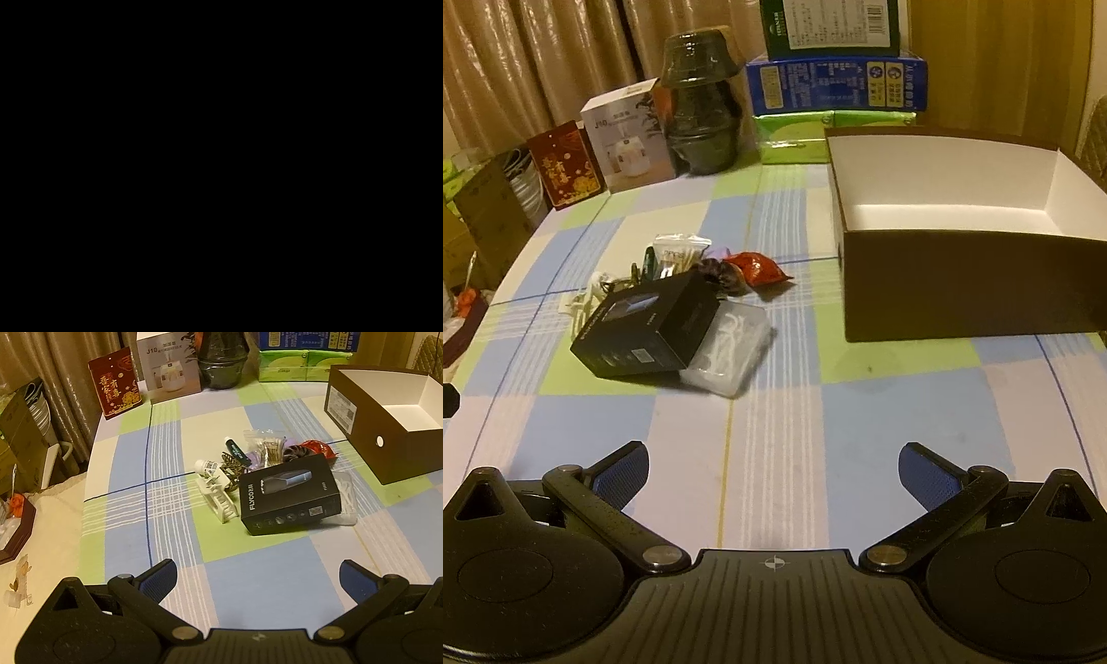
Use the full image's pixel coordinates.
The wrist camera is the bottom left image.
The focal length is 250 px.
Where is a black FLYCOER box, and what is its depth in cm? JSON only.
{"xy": [290, 497], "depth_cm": 29.3}
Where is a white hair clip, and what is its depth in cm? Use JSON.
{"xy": [220, 497], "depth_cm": 33.8}
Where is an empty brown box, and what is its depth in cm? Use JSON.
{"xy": [407, 452], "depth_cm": 33.0}
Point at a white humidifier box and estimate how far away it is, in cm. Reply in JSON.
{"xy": [170, 360], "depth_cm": 46.5}
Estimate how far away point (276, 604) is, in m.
0.268
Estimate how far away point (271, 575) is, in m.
0.291
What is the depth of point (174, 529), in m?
0.331
